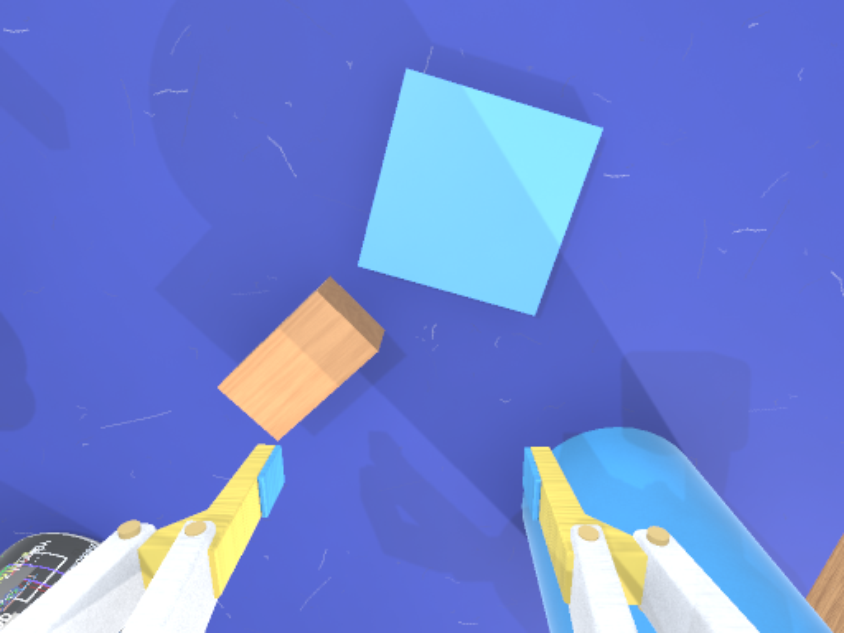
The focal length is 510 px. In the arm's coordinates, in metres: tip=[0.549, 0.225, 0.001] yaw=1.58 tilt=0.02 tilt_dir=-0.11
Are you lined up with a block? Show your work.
Block: at (304, 360)
Spot straight below the gripper: (412, 374)
Gap right in the image ≈ -0.039 m
Gap up in the image ≈ 0.016 m
Image right, in the arm's axes = (cos(yaw), sin(yaw)) = (cos(1.58), sin(1.58)) = (-0.009, 1.000)
Image up, in the arm's axes = (-sin(yaw), cos(yaw)) = (-1.000, -0.009)
Move = gap right × image right + gap up × image up = -0.039 × (-0.009, 1.000) + 0.016 × (-1.000, -0.009) = (-0.016, -0.039) m
Target = tip + move = (0.549, 0.225) + (-0.016, -0.039) = (0.533, 0.186) m
Distance to move = √((-0.016)² + (-0.039)²) = 0.042 m
Lined up (within 0.02 m)? 0.042 ≥ 0.02, so no
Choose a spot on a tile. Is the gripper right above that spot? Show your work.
Tile: at (475, 192)
Spot straight below the gripper: (412, 374)
Gap right in the image ≈ 0.025 m
Gap up in the image ≈ 0.078 m
Image right, in the arm's axes = (cos(yaw), sin(yaw)) = (cos(1.58), sin(1.58)) = (-0.009, 1.000)
Image up, in the arm's axes = (-sin(yaw), cos(yaw)) = (-1.000, -0.009)
Move = gap right × image right + gap up × image up = 0.025 × (-0.009, 1.000) + 0.078 × (-1.000, -0.009) = (-0.078, 0.024) m
Target = tip + move = (0.549, 0.225) + (-0.078, 0.024) = (0.471, 0.249) m
Distance to move = √((-0.078)² + 0.024²) = 0.082 m
Lined up (within 0.02 m)? 0.082 ≥ 0.02, so no
